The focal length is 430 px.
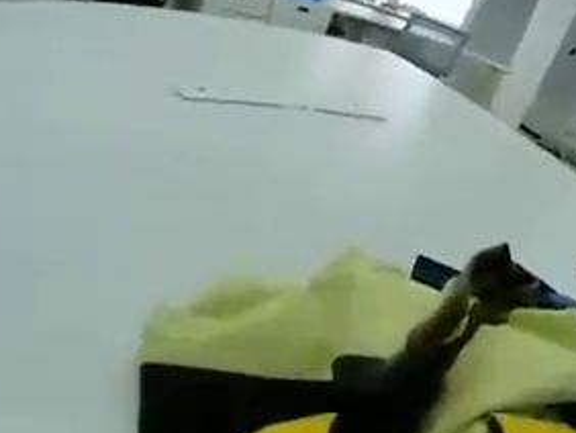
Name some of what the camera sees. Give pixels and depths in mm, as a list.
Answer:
- garment (391,344): 169 mm
- white pillar (525,15): 3500 mm
- white table (45,209): 255 mm

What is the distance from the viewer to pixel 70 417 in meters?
0.15

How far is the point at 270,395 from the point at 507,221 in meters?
0.36

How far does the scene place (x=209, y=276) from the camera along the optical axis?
0.804 ft

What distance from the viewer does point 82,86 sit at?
0.43 m

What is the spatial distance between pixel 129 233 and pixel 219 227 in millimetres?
61

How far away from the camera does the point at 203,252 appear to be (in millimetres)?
262

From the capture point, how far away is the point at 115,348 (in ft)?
0.62

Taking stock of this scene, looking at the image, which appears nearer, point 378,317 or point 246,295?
point 378,317

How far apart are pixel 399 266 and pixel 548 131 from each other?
5.09m

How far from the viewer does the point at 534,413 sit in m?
0.14

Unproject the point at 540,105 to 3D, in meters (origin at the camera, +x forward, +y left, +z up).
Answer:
(4.497, -3.001, 1.434)

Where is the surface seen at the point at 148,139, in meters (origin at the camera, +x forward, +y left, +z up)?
(0.364, 0.126, 0.066)

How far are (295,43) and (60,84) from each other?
583 millimetres

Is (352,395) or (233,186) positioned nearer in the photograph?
(352,395)

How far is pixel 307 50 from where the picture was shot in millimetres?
869

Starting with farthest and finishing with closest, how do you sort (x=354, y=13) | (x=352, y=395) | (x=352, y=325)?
(x=354, y=13) → (x=352, y=325) → (x=352, y=395)

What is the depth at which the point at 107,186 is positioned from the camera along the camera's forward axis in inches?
11.56
